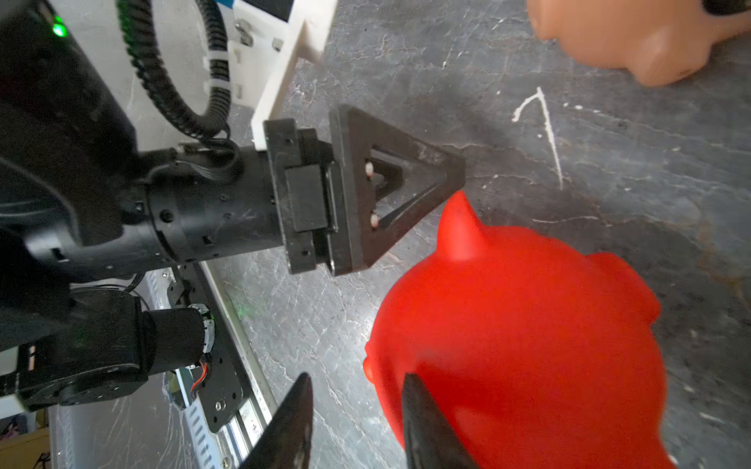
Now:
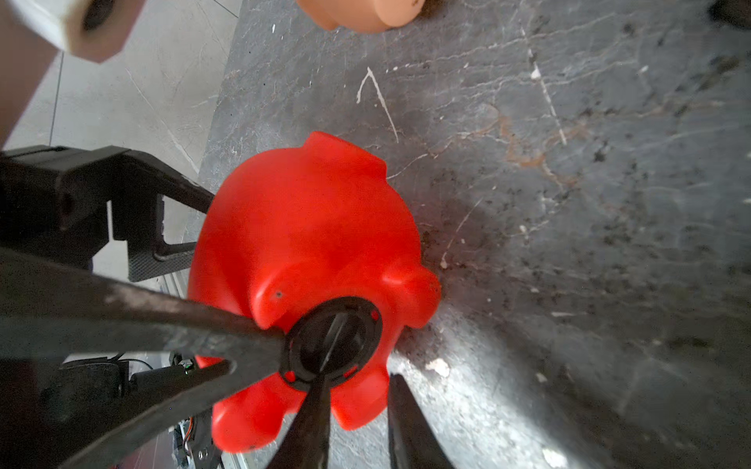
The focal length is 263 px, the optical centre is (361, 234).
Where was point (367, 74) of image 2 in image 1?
[536, 95]
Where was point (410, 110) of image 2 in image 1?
[588, 164]
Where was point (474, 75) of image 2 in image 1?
[683, 164]
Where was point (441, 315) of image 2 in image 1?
hidden
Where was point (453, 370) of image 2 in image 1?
hidden
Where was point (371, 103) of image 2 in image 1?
[533, 130]
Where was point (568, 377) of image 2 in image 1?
[701, 468]
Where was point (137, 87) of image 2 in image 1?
out of view
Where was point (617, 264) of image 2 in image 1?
out of view
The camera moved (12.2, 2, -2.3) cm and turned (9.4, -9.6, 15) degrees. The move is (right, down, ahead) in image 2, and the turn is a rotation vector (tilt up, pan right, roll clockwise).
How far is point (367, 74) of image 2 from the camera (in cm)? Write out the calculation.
Same point in image 1: (536, 95)
Lens distortion: small, but non-square pixels can throw off triangulation
Estimated depth ~ 19.8 cm
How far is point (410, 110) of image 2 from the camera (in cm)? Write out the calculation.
Same point in image 1: (588, 164)
Lens distortion: small, but non-square pixels can throw off triangulation
Estimated depth ~ 16.8 cm
